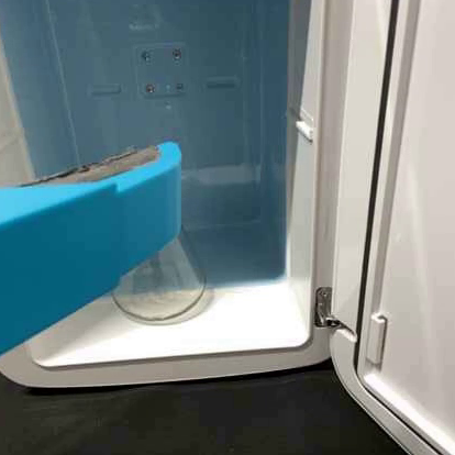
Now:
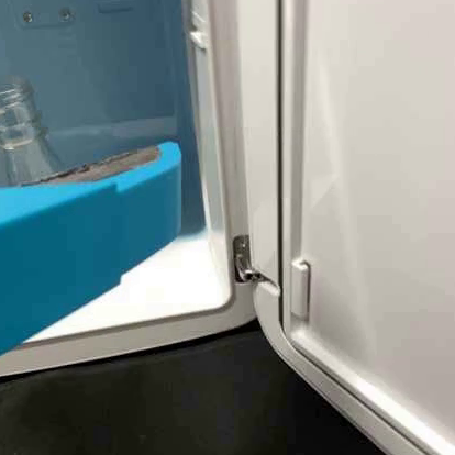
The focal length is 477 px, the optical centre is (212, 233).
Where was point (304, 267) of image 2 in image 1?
[382, 321]
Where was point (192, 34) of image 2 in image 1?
[298, 123]
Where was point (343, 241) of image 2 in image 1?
[420, 301]
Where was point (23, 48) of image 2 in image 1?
[142, 113]
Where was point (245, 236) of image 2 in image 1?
[328, 288]
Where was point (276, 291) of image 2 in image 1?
[353, 338]
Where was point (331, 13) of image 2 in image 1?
[423, 128]
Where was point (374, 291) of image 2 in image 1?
[445, 346]
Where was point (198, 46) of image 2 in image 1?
[303, 135]
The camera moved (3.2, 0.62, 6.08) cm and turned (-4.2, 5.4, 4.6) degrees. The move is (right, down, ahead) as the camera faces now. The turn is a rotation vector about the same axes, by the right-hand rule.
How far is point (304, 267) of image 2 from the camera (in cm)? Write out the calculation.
Match in image 1: (382, 321)
Lens distortion: small
Without the rotation = (382, 321) rotated by (4.2, -5.4, -4.6) degrees = (336, 272)
Shift in x = 336 - 304 = 32 px
Pixels from centre = 336 - 212 = 124 px
Depth = (focal length × move right - pixels from centre × move ahead) / shift = (477 × 3.2 - 124 × 6.08) / 32 = (1526.4 - 753.92) / 32 = 772.48 / 32 = 24.1 cm
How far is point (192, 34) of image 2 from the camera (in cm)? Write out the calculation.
Match in image 1: (298, 123)
Lens distortion: small
Without the rotation = (298, 123) rotated by (4.2, -5.4, -4.6) degrees = (243, 82)
Shift in x = 243 - 192 = 51 px
Pixels from centre = 243 - 212 = 31 px
Depth = (focal length × move right - pixels from centre × move ahead) / shift = (477 × 3.2 - 31 × 6.08) / 51 = (1526.4 - 188.48) / 51 = 1337.92 / 51 = 26.2 cm
